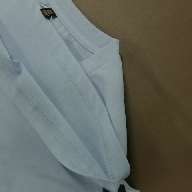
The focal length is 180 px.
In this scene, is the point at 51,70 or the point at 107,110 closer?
the point at 107,110

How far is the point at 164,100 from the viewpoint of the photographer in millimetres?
188

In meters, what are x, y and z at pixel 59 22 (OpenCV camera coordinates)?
(-0.044, -0.088, 0.221)

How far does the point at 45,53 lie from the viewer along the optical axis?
21.8 centimetres

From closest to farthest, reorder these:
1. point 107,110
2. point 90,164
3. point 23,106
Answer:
point 90,164, point 107,110, point 23,106

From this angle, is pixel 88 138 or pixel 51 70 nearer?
pixel 88 138

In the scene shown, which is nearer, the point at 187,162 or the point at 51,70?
the point at 187,162

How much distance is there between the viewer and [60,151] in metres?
0.19

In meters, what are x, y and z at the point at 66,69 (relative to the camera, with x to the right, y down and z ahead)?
(-0.034, -0.030, 0.210)

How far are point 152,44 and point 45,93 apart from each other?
5.10 inches

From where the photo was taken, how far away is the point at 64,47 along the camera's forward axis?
21.4 centimetres

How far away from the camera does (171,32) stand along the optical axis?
0.643ft

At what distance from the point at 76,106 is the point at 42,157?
66 millimetres

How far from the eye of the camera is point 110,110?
7.55 inches

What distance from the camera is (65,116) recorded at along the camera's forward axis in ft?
0.66

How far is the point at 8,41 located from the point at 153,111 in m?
0.19

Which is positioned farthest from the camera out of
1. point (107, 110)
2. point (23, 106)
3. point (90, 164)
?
point (23, 106)

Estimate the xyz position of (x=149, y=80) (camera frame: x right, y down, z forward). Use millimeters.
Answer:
(56, -16, 193)

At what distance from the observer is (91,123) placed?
19.2cm

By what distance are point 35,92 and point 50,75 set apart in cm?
2.7

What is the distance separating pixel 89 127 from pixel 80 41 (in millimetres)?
99

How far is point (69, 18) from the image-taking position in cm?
21.9

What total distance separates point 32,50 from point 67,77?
5.7cm
